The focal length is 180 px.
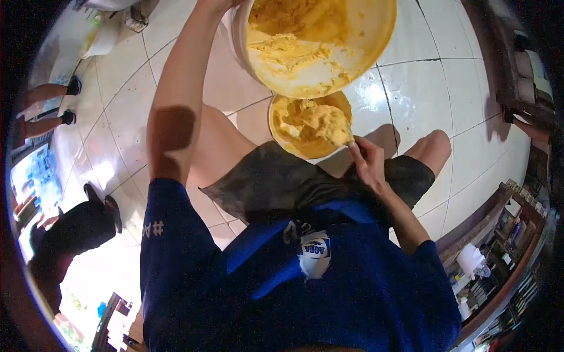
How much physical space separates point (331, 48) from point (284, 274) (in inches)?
19.21

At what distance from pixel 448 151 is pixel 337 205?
424 millimetres

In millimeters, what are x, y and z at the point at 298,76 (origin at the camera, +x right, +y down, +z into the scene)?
(25, -218, 364)

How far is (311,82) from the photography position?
360mm

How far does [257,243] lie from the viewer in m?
0.247

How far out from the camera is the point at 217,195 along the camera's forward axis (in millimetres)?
318

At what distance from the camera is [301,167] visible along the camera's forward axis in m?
0.451

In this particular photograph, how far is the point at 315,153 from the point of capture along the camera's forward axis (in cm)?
53.2

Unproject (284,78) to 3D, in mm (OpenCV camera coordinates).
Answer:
(-7, -200, 345)

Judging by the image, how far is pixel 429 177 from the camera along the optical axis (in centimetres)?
41.0

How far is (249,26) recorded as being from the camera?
35.4cm

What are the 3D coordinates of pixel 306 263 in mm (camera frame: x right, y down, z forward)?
(25, 121, 219)

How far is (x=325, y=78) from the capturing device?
1.195ft

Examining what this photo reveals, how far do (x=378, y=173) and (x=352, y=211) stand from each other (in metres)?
0.106

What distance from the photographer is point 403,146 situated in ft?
2.123
